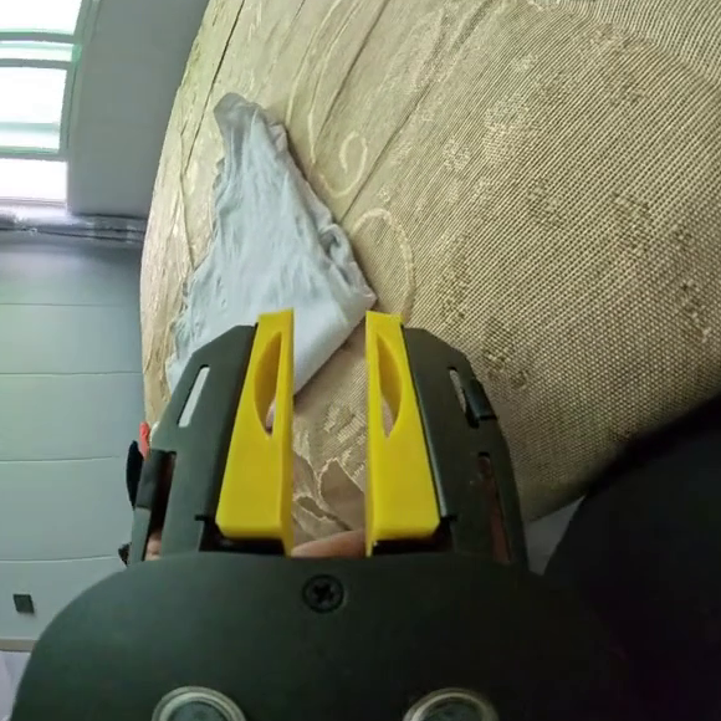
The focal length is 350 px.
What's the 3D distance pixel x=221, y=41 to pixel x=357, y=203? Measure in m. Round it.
1.07 meters
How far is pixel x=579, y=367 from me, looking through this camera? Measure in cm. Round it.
17 centimeters
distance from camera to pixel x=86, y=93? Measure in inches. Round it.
66 inches
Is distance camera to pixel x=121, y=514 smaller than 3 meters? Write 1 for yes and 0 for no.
1
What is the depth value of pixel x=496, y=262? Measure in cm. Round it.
21 centimeters
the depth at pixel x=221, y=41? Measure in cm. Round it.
77 centimeters
